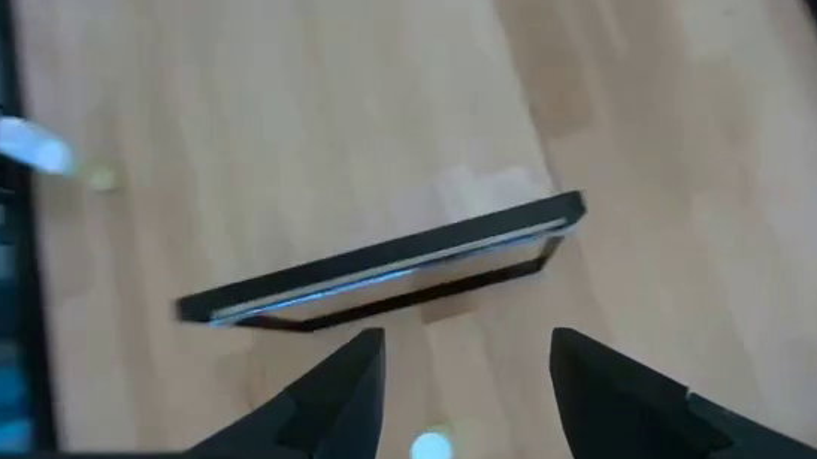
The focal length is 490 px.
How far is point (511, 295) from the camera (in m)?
0.396
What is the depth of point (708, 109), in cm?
40.2
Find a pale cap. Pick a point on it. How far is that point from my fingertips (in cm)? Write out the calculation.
Where the fingertips would meet: at (467, 346), depth ~ 10.9 cm
Pale cap: at (432, 453), depth ~ 32.8 cm
Ahead = object depth - fingertip depth = 32.8 - 10.9 = 21.9 cm
Right of the fingertips ~ -0.2 cm
Down from the fingertips ~ 11.0 cm
Straight-line distance = sqrt(ahead**2 + right**2 + down**2) = sqrt(21.9**2 + (-0.2)**2 + 11.0**2) = 24.5 cm
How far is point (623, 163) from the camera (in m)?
0.403
